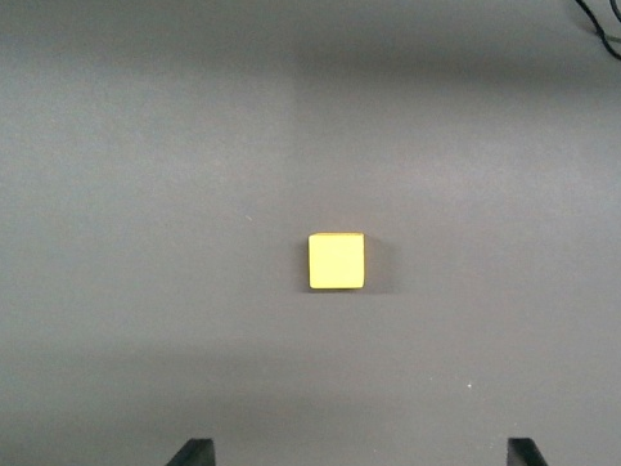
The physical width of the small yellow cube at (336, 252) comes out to 5 cm.
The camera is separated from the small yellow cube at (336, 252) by 46 cm.
